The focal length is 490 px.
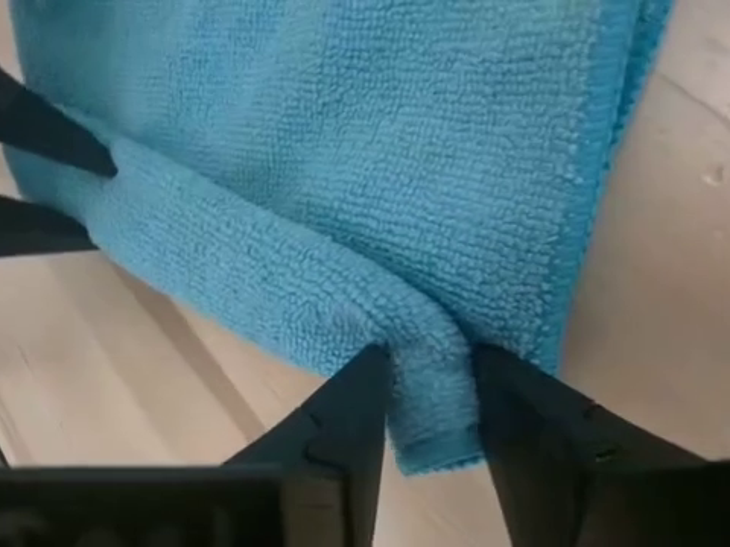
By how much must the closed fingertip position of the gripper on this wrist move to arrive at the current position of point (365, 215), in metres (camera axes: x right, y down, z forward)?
(-0.014, -0.032, 0.005)

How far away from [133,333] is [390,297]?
11.5 cm

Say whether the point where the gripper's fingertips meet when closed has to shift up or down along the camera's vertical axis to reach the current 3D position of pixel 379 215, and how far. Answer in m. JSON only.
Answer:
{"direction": "up", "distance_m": 0.032}

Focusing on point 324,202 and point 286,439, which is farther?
point 324,202

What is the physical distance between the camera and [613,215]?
95mm

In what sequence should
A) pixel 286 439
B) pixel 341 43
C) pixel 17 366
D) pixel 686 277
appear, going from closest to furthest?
pixel 286 439 < pixel 686 277 < pixel 341 43 < pixel 17 366

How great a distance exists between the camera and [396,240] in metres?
0.110

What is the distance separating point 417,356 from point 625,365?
4.1 centimetres

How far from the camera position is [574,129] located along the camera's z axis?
0.092 m

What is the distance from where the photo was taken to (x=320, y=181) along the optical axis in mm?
121

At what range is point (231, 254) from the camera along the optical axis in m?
0.127

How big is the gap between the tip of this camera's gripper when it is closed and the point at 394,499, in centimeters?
4.3

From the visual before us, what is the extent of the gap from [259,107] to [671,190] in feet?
0.322

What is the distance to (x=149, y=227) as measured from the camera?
0.469 ft

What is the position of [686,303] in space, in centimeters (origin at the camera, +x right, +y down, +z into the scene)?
(6.0, 0.5, 8.9)

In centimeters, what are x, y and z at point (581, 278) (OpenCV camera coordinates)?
(4.4, 0.1, 9.8)

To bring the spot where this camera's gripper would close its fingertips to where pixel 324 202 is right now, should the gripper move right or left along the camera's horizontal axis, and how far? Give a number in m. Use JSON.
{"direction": "left", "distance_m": 0.024}

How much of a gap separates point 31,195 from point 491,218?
15.9 cm

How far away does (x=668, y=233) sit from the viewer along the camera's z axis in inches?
3.54

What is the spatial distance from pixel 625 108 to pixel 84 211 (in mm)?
155

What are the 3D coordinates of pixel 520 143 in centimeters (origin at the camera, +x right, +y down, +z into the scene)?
(3.1, -2.6, 9.7)

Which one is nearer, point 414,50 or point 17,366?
point 414,50

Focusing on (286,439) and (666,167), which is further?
(666,167)

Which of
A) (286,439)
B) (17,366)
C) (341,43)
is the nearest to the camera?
(286,439)

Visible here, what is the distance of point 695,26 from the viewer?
0.086 m

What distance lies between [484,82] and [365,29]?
0.103 feet

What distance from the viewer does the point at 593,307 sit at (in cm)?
9.8
